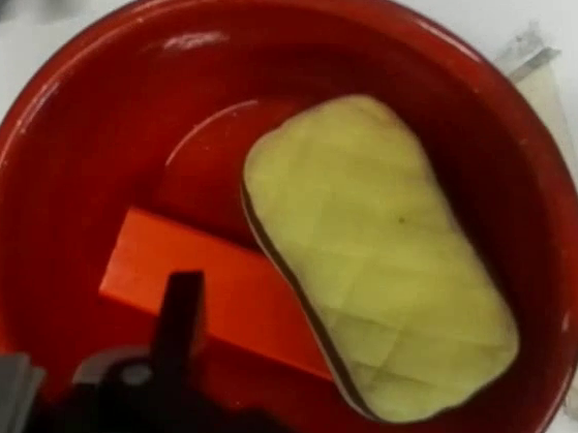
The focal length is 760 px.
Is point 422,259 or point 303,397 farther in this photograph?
point 303,397

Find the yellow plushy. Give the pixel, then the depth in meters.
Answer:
(377,257), 0.188 meters

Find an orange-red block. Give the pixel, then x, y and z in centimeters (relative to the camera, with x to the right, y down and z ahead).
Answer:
(261, 311), at (-0.8, 2.9, 22.8)

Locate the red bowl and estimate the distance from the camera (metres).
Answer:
[292,1], 0.177 metres

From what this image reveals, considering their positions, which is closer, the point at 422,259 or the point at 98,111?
the point at 422,259

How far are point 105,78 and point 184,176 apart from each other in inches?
1.92

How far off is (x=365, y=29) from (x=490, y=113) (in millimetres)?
35

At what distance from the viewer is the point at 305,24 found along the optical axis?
18.9cm

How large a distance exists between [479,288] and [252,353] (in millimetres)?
84

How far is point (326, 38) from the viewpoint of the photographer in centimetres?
19.5

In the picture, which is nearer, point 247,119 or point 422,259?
point 422,259

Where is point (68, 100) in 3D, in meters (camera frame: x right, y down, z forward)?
(-0.059, -0.031, 0.203)

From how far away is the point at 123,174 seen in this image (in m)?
0.237

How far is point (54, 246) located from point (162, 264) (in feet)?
0.107

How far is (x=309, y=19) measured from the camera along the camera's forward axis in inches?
7.27

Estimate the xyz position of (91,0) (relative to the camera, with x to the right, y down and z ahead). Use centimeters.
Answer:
(-6.1, -6.7, 23.3)

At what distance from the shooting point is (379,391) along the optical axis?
0.615ft

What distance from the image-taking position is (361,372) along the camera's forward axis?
0.618ft

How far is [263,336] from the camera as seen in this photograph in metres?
0.229

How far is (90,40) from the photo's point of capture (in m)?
0.184
